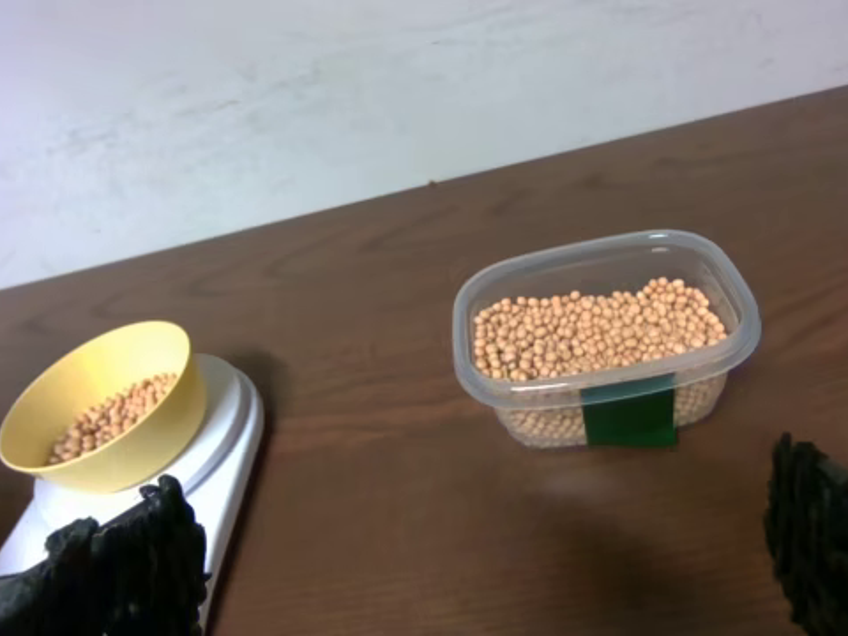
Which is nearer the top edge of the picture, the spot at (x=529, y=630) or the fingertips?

the fingertips

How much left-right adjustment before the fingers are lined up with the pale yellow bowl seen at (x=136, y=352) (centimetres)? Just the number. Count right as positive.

-22.9

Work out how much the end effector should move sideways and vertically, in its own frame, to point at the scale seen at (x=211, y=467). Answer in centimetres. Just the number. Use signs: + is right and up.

-15.7, -16.1

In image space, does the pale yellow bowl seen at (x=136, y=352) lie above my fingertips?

yes

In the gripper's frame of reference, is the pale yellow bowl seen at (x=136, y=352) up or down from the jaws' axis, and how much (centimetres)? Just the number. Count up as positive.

-11.7

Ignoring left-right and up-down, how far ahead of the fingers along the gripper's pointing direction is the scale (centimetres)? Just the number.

20.9

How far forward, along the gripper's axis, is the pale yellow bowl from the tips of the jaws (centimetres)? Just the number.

27.7

